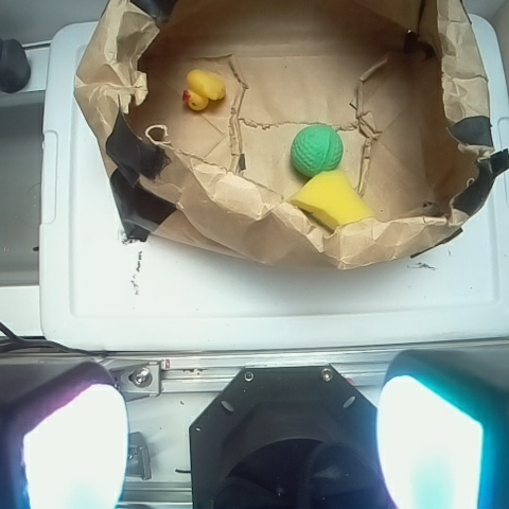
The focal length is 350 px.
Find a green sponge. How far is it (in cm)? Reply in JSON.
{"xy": [317, 148], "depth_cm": 26.5}
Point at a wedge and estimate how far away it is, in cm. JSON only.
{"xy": [333, 200], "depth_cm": 26.2}
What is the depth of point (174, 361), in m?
0.28
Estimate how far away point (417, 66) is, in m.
0.29
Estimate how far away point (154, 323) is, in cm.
27.6
